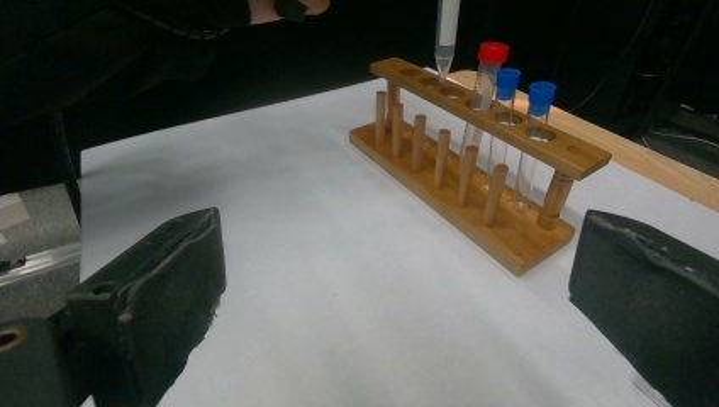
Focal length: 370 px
**Question:** Based on this photo, what's the distance between point (238,148) and point (668,207)?
A) 1332 mm B) 439 mm C) 765 mm
**Answer:** B) 439 mm

**Question:** Point (714,116) or point (238,148), which one's closer?
A) point (714,116) B) point (238,148)
**Answer:** B) point (238,148)

**Question:** What's the distance between point (328,245) and point (457,263)?
A) 53 mm B) 105 mm
**Answer:** B) 105 mm

**Question:** Compare point (697,189) with point (457,263): which one is closer to the camera?
A) point (457,263) B) point (697,189)
**Answer:** A) point (457,263)

**Question:** Point (680,27) further away than point (328,245)?
A) Yes B) No
**Answer:** A) Yes

**Question:** Tell me the distance from the viewpoint to point (668,207).
A) 334 mm B) 524 mm
**Answer:** A) 334 mm

